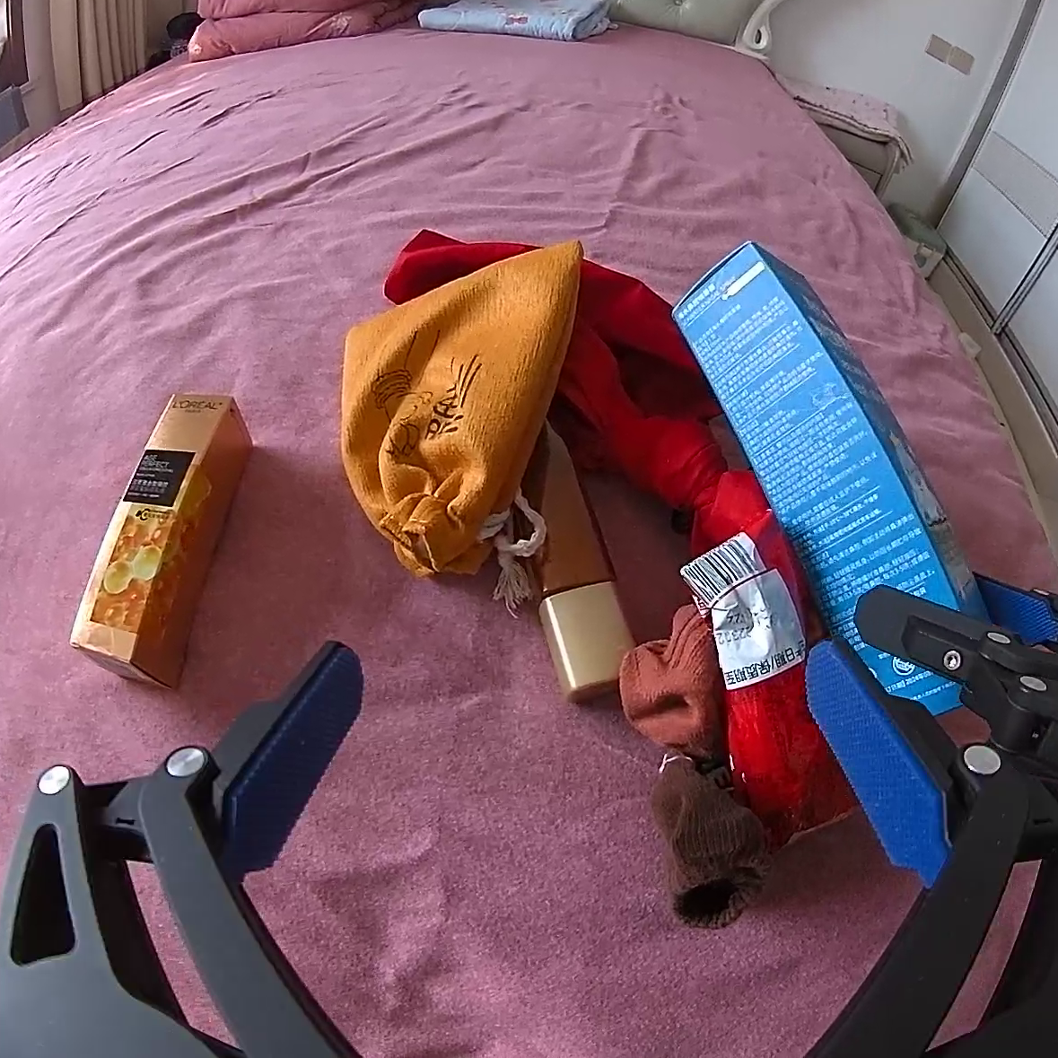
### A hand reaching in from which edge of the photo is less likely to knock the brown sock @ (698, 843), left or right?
left

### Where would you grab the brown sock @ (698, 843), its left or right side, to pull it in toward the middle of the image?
left

